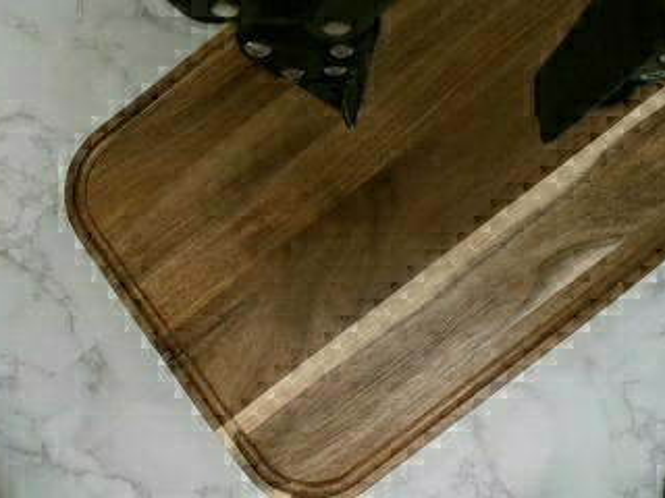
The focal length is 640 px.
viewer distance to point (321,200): 44.8 cm
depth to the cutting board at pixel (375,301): 43.6 cm
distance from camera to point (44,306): 46.6 cm
